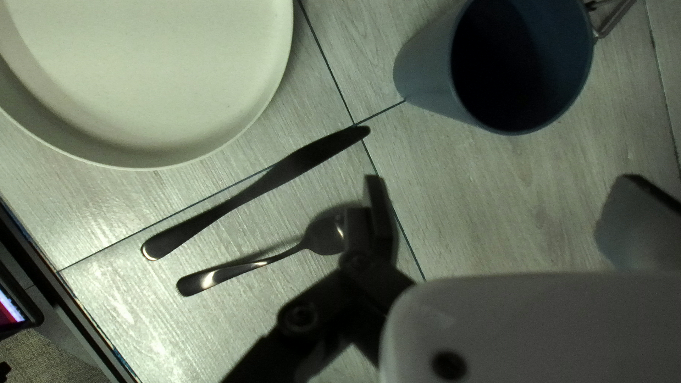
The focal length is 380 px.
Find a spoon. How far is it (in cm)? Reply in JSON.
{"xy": [322, 241], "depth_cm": 37.7}
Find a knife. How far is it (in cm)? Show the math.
Position in the image: (332, 144)
Edges: (143, 254), (360, 126)
Span in pixels = √((360 - 143)² + (254 - 126)²) = 252 px
True span ≈ 23.8 cm
Depth = focal length · true span / span in pixels = 380 · 23.8 / 252 = 35.9 cm
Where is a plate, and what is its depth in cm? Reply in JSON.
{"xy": [140, 80], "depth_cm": 32.4}
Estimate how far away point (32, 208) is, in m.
0.337
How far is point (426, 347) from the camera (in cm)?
7.1
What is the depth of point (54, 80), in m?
0.314
